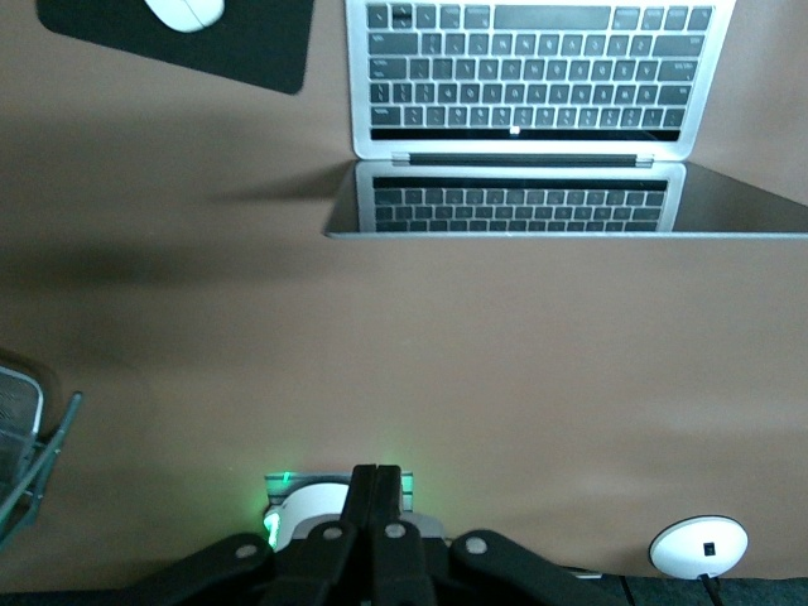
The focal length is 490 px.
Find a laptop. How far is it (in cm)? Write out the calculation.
Position in the image: (518, 116)
Edge pixels: (352, 118), (701, 118)
Apparent size = 701 - 352 = 349 px
True size: about 30.3 cm
Distance from the camera = focal length * true size / apparent size = 490 * 30.3 / 349 = 42.5 cm
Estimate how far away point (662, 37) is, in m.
0.39
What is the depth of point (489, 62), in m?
0.40
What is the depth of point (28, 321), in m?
0.52
